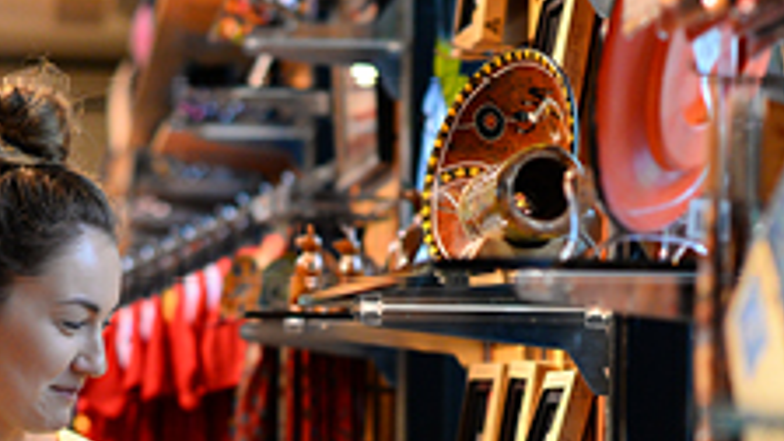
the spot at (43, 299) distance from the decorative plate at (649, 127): 0.74 metres.
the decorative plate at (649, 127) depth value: 2.88 metres.
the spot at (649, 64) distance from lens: 2.84 metres.
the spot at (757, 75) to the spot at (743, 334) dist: 0.21 metres.
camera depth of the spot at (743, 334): 2.21 metres.
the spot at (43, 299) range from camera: 3.27 metres.
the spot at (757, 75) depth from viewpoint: 2.28 metres.
